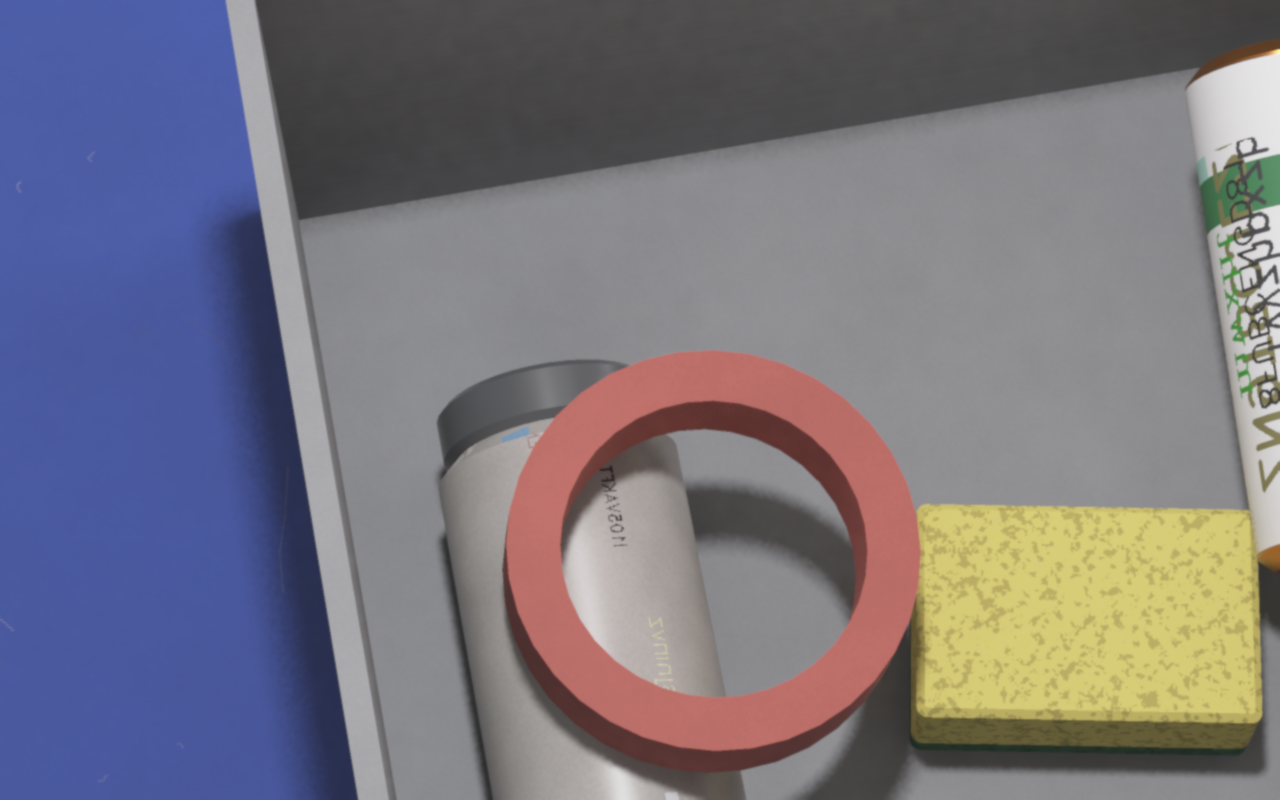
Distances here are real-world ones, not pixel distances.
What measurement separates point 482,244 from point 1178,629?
0.725 feet

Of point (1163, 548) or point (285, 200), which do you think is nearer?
point (285, 200)

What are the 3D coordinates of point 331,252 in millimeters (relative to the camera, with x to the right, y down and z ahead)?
(-85, -40, 1189)

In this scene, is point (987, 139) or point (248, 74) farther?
point (987, 139)

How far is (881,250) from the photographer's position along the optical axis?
1.189m

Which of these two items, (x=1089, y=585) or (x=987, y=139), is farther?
(x=987, y=139)

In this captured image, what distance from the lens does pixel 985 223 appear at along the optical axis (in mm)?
1192

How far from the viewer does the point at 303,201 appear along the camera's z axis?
1.181m

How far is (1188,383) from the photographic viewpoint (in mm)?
1176

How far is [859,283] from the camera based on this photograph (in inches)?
46.70

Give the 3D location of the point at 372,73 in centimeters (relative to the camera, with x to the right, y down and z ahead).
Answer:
(-6.9, -8.4, 111.2)

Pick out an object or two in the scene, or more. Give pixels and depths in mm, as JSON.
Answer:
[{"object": "sponge", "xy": [1085, 630], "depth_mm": 1116}]

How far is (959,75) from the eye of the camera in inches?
46.55

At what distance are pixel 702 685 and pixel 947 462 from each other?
4.49 inches

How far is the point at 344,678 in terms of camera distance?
97.4 cm

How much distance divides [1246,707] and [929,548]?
91 millimetres

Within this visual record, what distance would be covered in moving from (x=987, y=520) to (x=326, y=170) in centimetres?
20.1

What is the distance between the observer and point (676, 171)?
119.8 cm
